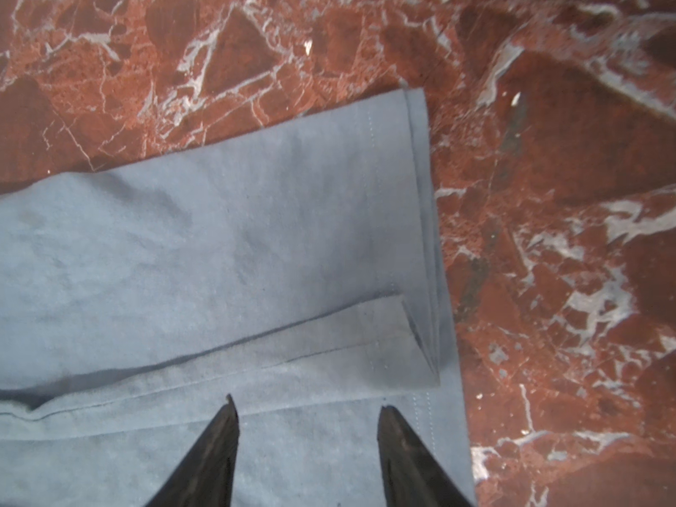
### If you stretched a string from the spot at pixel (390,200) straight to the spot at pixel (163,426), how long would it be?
Approximately 163 millimeters.

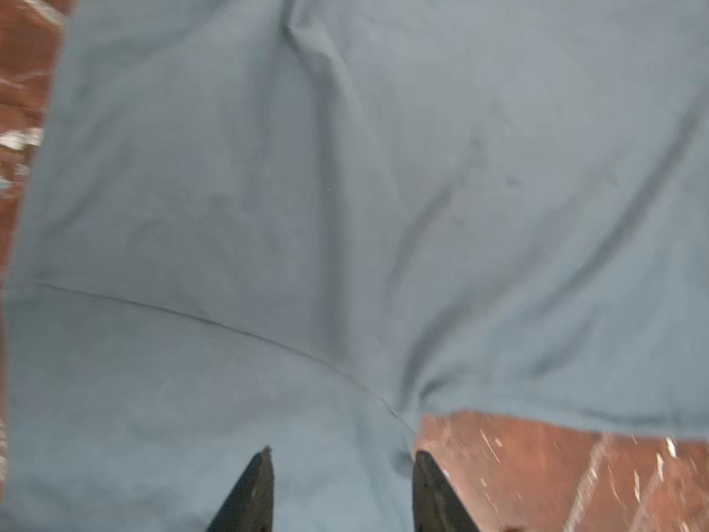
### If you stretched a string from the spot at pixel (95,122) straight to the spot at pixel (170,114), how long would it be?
Approximately 40 millimeters.

